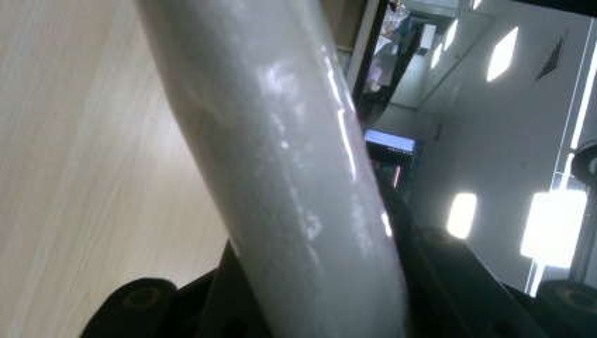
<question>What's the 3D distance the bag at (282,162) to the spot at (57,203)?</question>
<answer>24 centimeters</answer>
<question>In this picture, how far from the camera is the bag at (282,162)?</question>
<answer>6 centimeters</answer>
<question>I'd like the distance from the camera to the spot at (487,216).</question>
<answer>321 centimeters</answer>
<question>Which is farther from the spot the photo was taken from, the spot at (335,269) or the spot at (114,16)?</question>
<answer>the spot at (114,16)</answer>
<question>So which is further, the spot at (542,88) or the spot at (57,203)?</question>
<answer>the spot at (542,88)</answer>
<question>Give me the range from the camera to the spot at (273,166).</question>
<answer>6 centimeters</answer>
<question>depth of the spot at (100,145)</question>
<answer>24 centimeters</answer>
